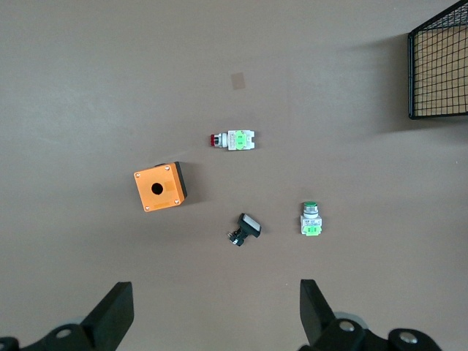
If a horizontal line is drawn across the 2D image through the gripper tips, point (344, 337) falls below it.
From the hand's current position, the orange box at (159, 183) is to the left.
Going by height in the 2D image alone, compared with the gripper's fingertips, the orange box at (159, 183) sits higher.
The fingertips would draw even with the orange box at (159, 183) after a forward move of 353 millimeters.
